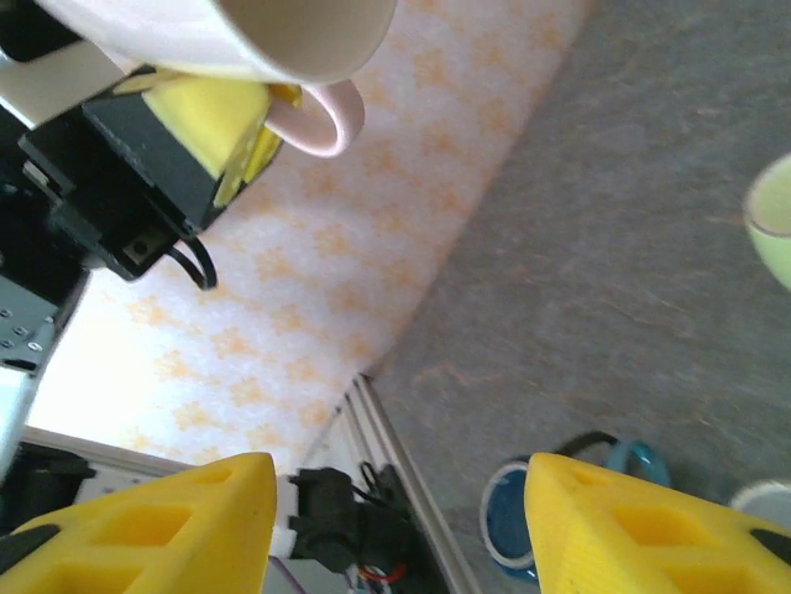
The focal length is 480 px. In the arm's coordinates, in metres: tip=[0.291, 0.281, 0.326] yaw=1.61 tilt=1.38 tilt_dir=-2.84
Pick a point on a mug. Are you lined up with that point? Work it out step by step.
Mug: pixel (286, 25)
Going straight down, the gripper lands: right of the picture
Error right in the picture ≈ 0.018 m, after correcting for the viewing angle (in raw pixels, the point is left of the landing spot)
Error up in the picture ≈ 0.114 m
Picture right, in the arm's axes = (cos(yaw), sin(yaw)) = (cos(1.61), sin(1.61)) = (-0.039, 0.999)
Picture up, in the arm's axes = (-sin(yaw), cos(yaw)) = (-0.999, -0.039)
Move = error right × picture right + error up × picture up = 0.018 × (-0.039, 0.999) + 0.114 × (-0.999, -0.039) = (-0.115, 0.014) m
Target = tip + move = (0.291, 0.281) + (-0.115, 0.014) = (0.176, 0.295) m
Distance to move = √((-0.115)² + 0.014²) = 0.116 m
Lined up (within 0.02 m)? 0.116 ≥ 0.02, so no
